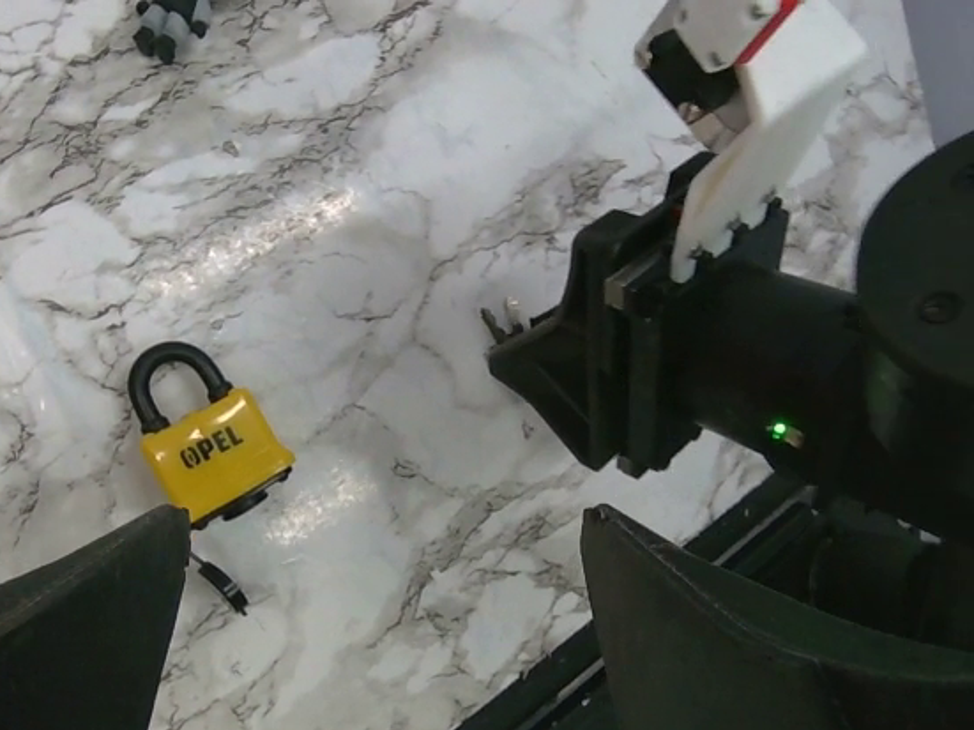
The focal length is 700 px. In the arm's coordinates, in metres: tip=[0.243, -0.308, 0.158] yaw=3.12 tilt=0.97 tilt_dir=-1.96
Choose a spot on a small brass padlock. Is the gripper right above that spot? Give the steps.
Small brass padlock: pixel (214, 460)
Spot straight below the gripper: (252, 487)
Gap right in the picture ≈ -0.013 m
Gap up in the picture ≈ 0.011 m
Picture right, in the arm's axes = (cos(yaw), sin(yaw)) = (cos(3.12), sin(3.12)) = (-1.000, 0.022)
Picture up, in the arm's axes = (-sin(yaw), cos(yaw)) = (-0.022, -1.000)
Move = gap right × picture right + gap up × picture up = -0.013 × (-1.000, 0.022) + 0.011 × (-0.022, -1.000) = (0.013, -0.011) m
New position = tip + move = (0.243, -0.308) + (0.013, -0.011) = (0.256, -0.319) m
Length of the move = √(0.013² + (-0.011)²) = 0.017 m
Lined up (within 0.02 m)? 0.017 < 0.02, so yes
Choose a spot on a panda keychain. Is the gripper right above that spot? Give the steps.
Panda keychain: pixel (151, 43)
Spot straight below the gripper: (252, 487)
Gap right in the picture ≈ -0.034 m
Gap up in the picture ≈ 0.162 m
Picture right, in the arm's axes = (cos(yaw), sin(yaw)) = (cos(3.12), sin(3.12)) = (-1.000, 0.022)
Picture up, in the arm's axes = (-sin(yaw), cos(yaw)) = (-0.022, -1.000)
Move = gap right × picture right + gap up × picture up = -0.034 × (-1.000, 0.022) + 0.162 × (-0.022, -1.000) = (0.030, -0.163) m
New position = tip + move = (0.243, -0.308) + (0.030, -0.163) = (0.273, -0.471) m
Length of the move = √(0.030² + (-0.163)²) = 0.166 m
Lined up (within 0.02 m)? 0.166 ≥ 0.02, so no
